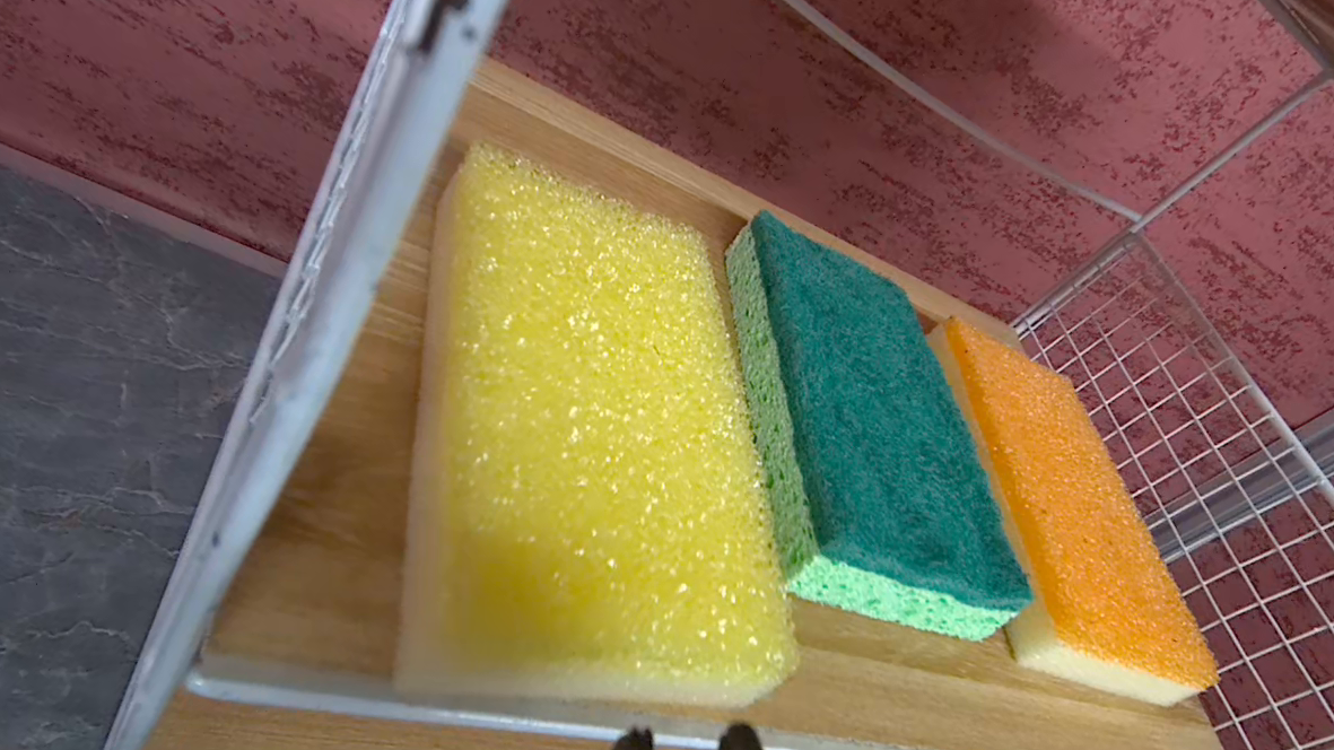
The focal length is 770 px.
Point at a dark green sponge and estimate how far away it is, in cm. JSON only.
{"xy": [894, 544], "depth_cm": 18.1}
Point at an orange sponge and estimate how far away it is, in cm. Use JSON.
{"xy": [1105, 629], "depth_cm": 21.2}
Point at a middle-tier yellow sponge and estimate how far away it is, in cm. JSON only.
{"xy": [593, 577], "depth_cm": 13.1}
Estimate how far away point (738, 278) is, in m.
0.245
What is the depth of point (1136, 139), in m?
0.446
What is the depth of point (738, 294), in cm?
24.2
